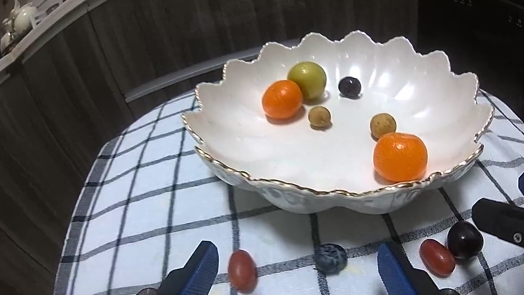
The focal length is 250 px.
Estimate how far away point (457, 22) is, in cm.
48.7
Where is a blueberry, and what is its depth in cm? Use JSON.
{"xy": [330, 258], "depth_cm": 15.5}
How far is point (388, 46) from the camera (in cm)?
28.2
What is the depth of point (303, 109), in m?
0.288
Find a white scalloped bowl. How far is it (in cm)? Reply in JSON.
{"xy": [458, 107], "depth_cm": 20.4}
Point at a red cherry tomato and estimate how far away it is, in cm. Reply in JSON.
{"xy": [242, 270], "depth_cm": 15.7}
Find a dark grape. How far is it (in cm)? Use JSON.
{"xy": [465, 239], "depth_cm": 13.8}
